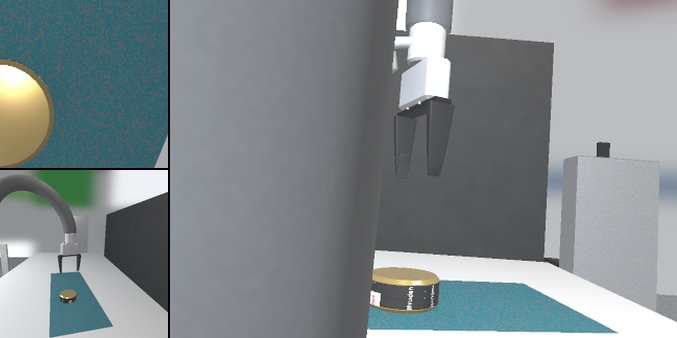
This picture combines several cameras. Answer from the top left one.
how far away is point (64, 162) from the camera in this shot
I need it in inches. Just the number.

10.8

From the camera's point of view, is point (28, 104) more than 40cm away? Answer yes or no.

no

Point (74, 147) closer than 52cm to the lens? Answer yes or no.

yes

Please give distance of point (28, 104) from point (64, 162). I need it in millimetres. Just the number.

75

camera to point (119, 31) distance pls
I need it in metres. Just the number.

0.274

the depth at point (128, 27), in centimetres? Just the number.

27.5

